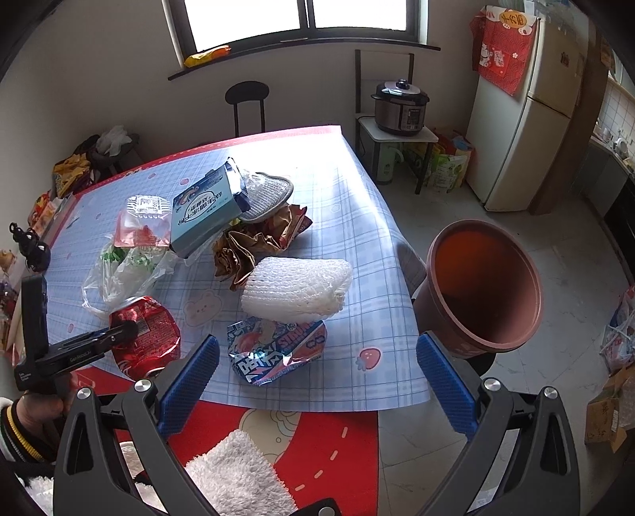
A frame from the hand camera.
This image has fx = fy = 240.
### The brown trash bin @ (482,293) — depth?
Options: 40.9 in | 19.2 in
19.2 in

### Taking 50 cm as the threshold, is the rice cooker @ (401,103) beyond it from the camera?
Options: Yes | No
Yes

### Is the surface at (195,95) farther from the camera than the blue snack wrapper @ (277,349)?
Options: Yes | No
Yes

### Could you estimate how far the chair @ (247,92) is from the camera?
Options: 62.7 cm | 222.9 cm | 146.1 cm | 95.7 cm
95.7 cm

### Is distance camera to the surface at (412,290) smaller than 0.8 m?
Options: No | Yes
Yes

